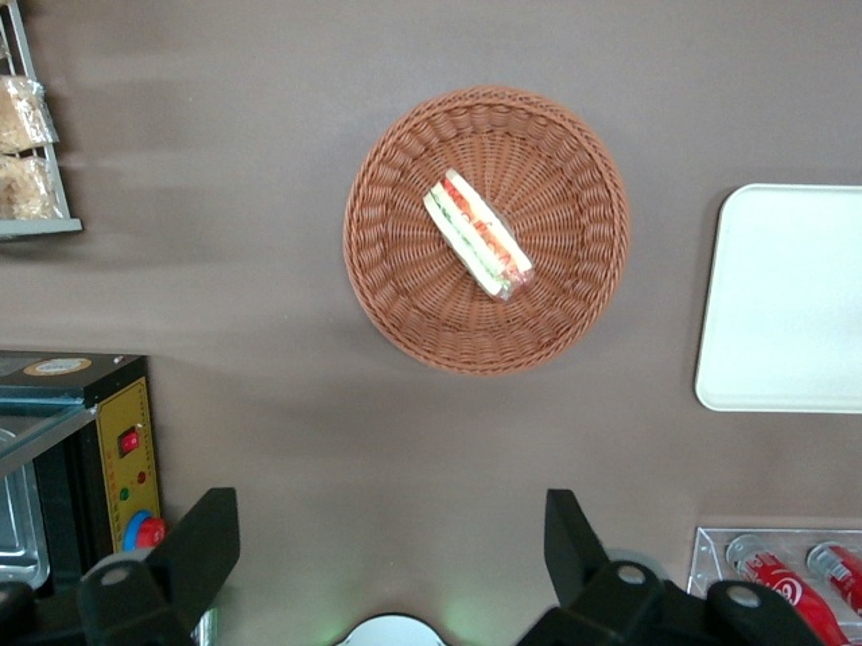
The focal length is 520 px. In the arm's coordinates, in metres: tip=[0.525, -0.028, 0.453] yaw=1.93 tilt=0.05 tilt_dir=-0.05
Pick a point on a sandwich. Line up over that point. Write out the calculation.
Sandwich: pixel (478, 236)
Going straight down, the gripper lands at: (429, 293)
Gap right in the image ≈ 0.050 m
Gap up in the image ≈ 0.067 m
Image right, in the arm's axes = (cos(yaw), sin(yaw)) = (cos(1.93), sin(1.93)) = (-0.352, 0.936)
Image up, in the arm's axes = (-sin(yaw), cos(yaw)) = (-0.936, -0.352)
Move = gap right * image right + gap up * image up = 0.050 * (-0.352, 0.936) + 0.067 * (-0.936, -0.352) = (-0.080, 0.023) m
New position = tip + move = (0.525, -0.028) + (-0.080, 0.023) = (0.445, -0.005) m
Length of the move = sqrt((-0.080)^2 + 0.023^2) = 0.083 m
Lined up before moving (within 0.02 m)? 0.083 >= 0.02, so no
